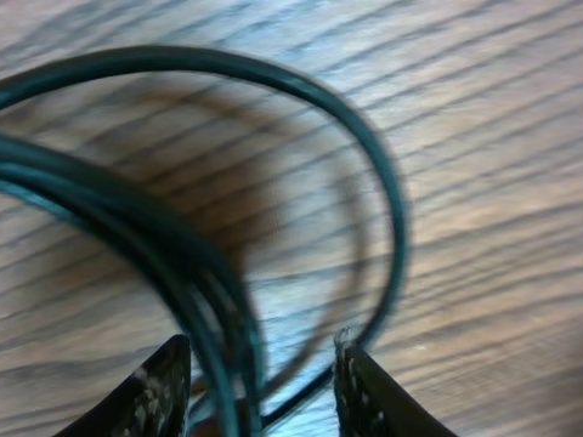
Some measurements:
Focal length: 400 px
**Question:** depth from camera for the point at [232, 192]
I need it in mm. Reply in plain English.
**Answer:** About 110 mm.

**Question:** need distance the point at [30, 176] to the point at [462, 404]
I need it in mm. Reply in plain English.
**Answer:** Somewhere around 152 mm.

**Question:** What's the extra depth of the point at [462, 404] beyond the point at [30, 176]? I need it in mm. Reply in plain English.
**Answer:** Looks like 44 mm.

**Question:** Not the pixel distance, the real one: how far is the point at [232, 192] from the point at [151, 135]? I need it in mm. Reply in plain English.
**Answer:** I get 26 mm.

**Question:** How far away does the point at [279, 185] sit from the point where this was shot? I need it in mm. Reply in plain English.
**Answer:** I'd say 111 mm.

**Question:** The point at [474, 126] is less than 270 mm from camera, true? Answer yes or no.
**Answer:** yes

